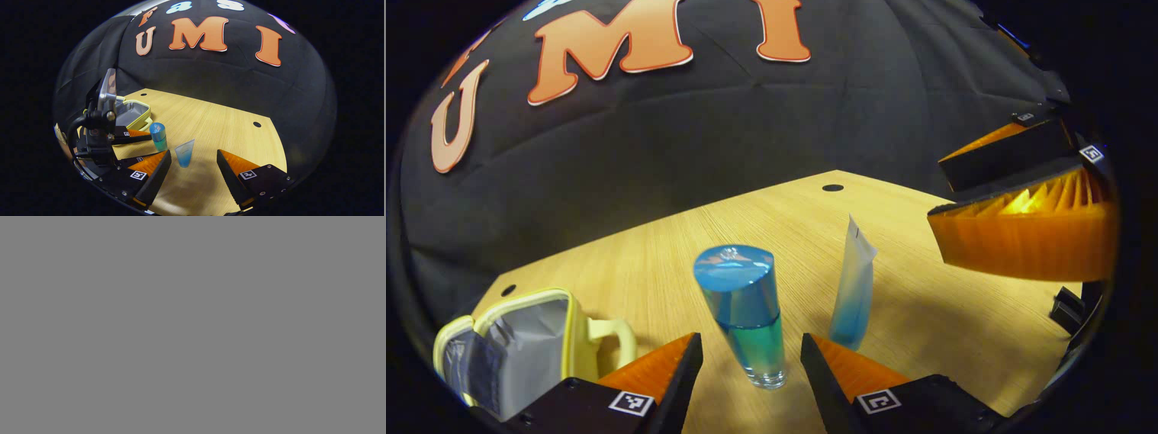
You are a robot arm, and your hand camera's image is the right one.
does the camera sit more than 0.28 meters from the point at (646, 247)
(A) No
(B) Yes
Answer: (B) Yes
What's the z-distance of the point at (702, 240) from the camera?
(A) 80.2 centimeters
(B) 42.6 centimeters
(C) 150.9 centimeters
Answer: (B) 42.6 centimeters
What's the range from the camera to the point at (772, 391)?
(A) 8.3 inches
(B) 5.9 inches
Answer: (B) 5.9 inches
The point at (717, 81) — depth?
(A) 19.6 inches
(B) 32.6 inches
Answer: (A) 19.6 inches
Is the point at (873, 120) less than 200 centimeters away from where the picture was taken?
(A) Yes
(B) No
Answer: (A) Yes
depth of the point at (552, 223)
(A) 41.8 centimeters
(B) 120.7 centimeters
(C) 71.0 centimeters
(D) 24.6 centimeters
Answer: (A) 41.8 centimeters
